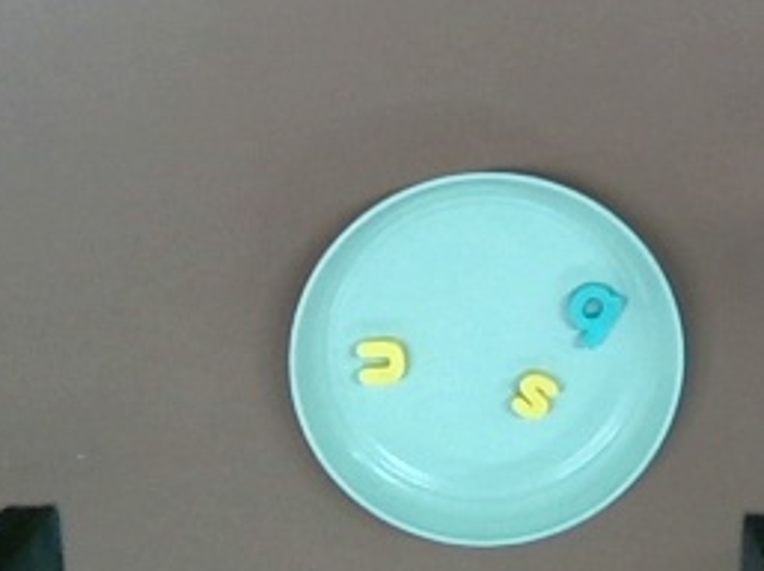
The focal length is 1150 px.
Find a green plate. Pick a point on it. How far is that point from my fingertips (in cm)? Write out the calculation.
Where the fingertips would meet: at (413, 539), depth: about 16.4 cm
Green plate: at (453, 447), depth: about 60.5 cm
Forward = object depth - fingertip depth = 60.5 - 16.4 = 44.1 cm
Right of the fingertips: about -0.8 cm
Down from the fingertips: about 11.2 cm
Straight-line distance = sqrt(forward^2 + right^2 + down^2) = sqrt(44.1^2 + (-0.8)^2 + 11.2^2) = 45.5 cm
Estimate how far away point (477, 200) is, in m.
0.58
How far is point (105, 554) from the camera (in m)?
0.61
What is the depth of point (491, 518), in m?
0.60
